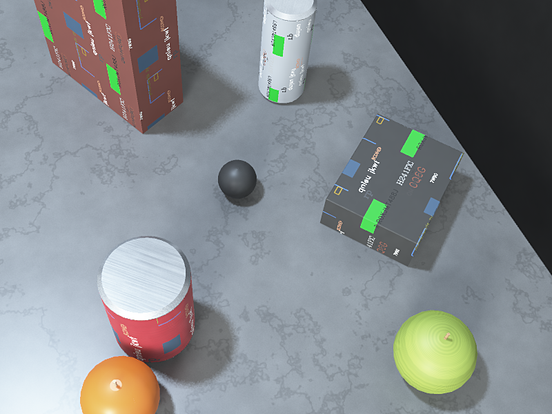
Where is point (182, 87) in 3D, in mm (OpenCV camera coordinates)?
(-107, -137, 792)

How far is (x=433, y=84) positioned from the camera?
42.36 inches

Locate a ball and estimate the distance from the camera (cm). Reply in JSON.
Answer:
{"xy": [237, 179], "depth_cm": 68.9}

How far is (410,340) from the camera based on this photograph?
592 mm

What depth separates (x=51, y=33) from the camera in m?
0.743

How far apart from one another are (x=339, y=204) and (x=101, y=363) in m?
0.263

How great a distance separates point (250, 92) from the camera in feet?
2.607

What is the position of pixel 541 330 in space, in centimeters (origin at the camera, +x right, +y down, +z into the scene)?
(25.6, 11.9, 66.7)

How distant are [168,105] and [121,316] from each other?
11.75 inches

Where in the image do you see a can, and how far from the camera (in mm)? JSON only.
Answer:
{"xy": [286, 48], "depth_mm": 710}

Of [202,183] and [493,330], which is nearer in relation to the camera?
[493,330]

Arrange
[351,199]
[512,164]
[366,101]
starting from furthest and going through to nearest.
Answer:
[512,164] > [366,101] > [351,199]

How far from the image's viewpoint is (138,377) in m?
0.561

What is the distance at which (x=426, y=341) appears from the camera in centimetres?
58.4

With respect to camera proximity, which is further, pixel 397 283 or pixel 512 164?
pixel 512 164

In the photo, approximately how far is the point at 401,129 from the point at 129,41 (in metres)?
0.288

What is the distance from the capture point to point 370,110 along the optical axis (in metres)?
0.793

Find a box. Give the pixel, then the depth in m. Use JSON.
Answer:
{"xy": [390, 189], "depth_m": 0.682}

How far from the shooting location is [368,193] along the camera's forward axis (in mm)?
678

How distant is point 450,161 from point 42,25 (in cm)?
45.7
